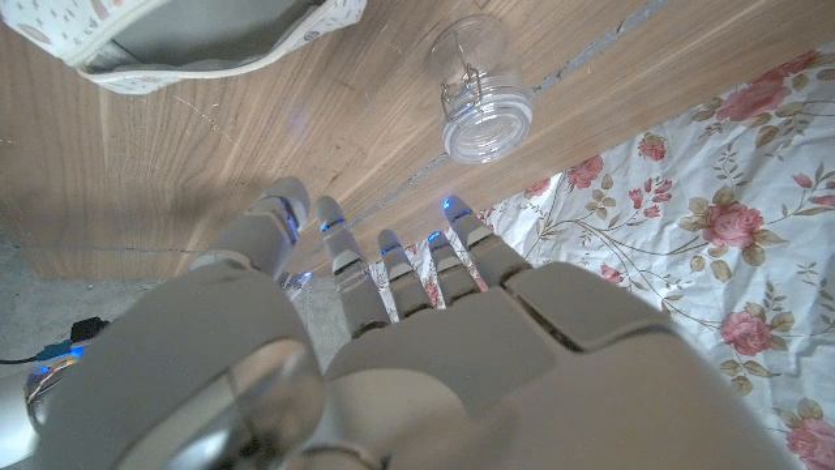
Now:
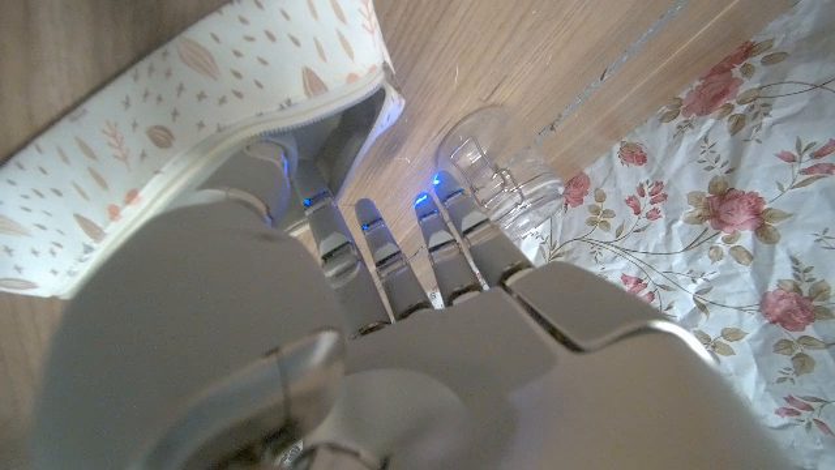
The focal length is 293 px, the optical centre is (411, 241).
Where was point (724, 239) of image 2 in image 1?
[710, 251]
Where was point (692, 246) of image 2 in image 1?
[677, 251]
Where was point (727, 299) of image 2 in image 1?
[692, 310]
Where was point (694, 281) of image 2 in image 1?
[668, 286]
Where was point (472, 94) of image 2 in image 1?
out of view
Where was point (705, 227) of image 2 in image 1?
[696, 236]
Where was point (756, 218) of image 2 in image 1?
[748, 237]
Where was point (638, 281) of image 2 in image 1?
[616, 273]
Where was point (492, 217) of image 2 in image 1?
[452, 112]
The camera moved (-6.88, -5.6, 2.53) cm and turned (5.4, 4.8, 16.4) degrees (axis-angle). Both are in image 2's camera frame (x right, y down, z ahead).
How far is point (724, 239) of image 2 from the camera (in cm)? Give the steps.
In image 1: (710, 251)
Lens distortion: small
With the camera's turn undone = (710, 251) rotated by (-5.4, -4.8, -16.4) degrees = (658, 202)
Shift in x = 658 - 724 = -66 px
Pixels from centre = 658 - 411 = 247 px
Depth = (focal length * move right - pixels from centre * move ahead) / shift = (293 * (-6.88) - 247 * 2.53) / (-66) = (-2015.84 - 624.91) / (-66) = -2640.75 / (-66) = 40.0 cm
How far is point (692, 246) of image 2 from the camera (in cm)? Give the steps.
In image 1: (677, 251)
Lens distortion: small
With the camera's turn undone = (677, 251) rotated by (-5.4, -4.8, -16.4) degrees = (631, 210)
Shift in x = 631 - 692 = -61 px
Pixels from centre = 631 - 411 = 220 px
Depth = (focal length * move right - pixels from centre * move ahead) / shift = (293 * (-6.88) - 220 * 2.53) / (-61) = (-2015.84 - 556.6) / (-61) = -2572.44 / (-61) = 42.2 cm
